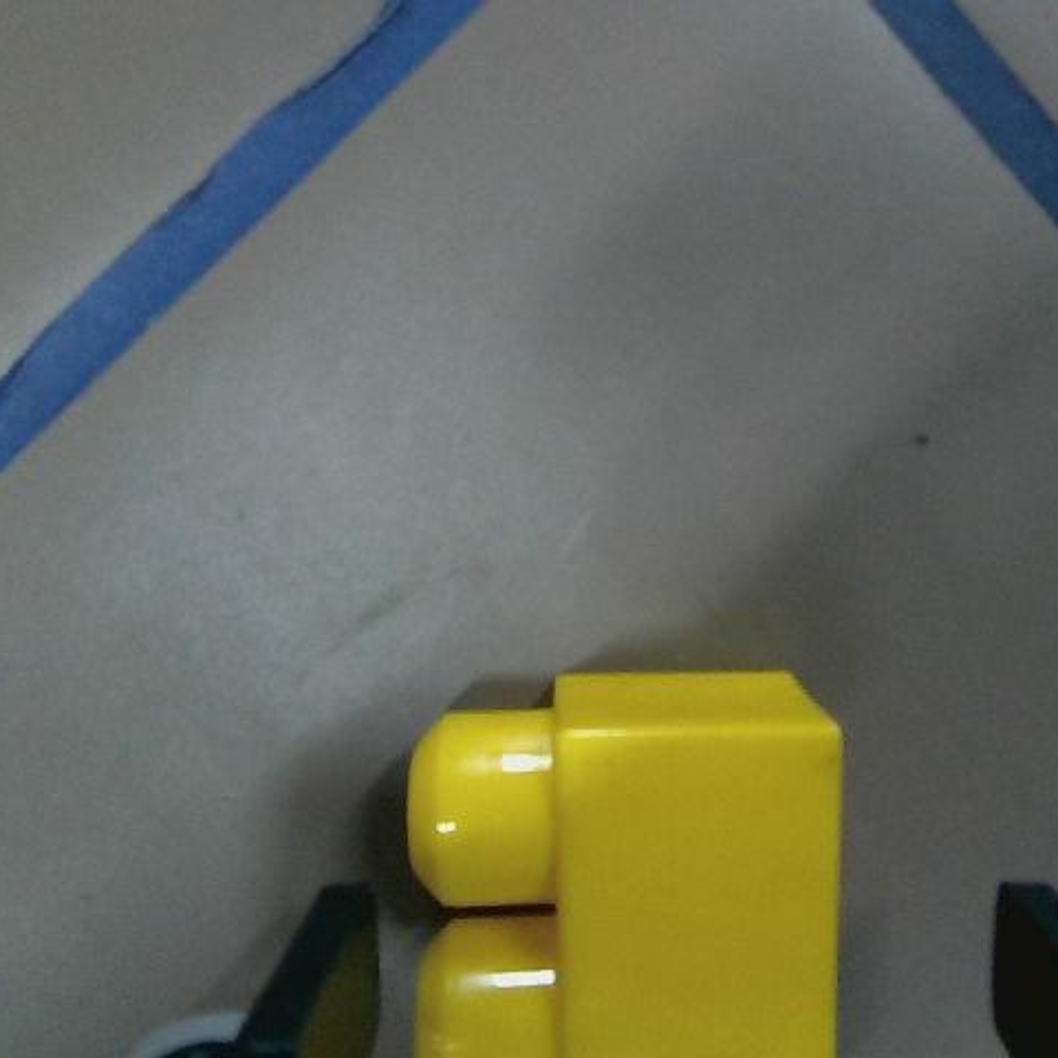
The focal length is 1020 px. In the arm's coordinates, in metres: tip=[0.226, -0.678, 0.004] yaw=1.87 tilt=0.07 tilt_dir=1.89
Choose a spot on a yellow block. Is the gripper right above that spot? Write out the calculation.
Yellow block: at (675, 825)
Going straight down, the gripper lands at: (693, 898)
Gap right in the image: about -0.006 m
Gap up in the image: about 0.023 m
Image right, in the arm's axes = (cos(yaw), sin(yaw)) = (cos(1.87), sin(1.87)) = (-0.295, 0.956)
Image up, in the arm's axes = (-sin(yaw), cos(yaw)) = (-0.956, -0.295)
Move = gap right * image right + gap up * image up = -0.006 * (-0.295, 0.956) + 0.023 * (-0.956, -0.295) = (-0.020, -0.013) m
Target = tip + move = (0.226, -0.678) + (-0.020, -0.013) = (0.206, -0.691) m
Distance to move = sqrt((-0.020)^2 + (-0.013)^2) = 0.024 m
Lined up (within 0.02 m)? 0.024 >= 0.02, so no
